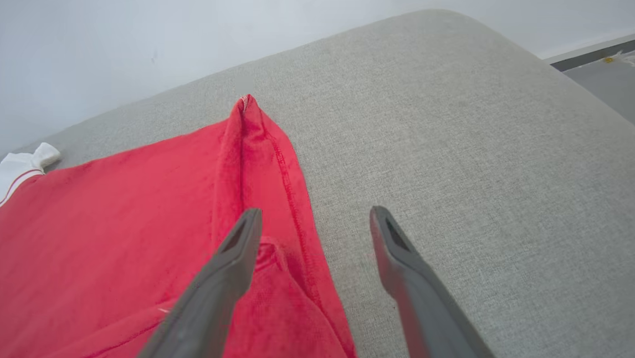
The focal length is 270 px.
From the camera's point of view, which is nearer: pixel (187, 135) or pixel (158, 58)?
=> pixel (187, 135)
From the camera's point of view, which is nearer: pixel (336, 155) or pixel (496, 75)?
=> pixel (336, 155)
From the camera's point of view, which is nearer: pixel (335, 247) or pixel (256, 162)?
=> pixel (335, 247)
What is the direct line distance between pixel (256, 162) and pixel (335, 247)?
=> 10.9 cm
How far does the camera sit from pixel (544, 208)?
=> 17.9 cm
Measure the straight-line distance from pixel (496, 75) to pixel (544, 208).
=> 16.0 cm
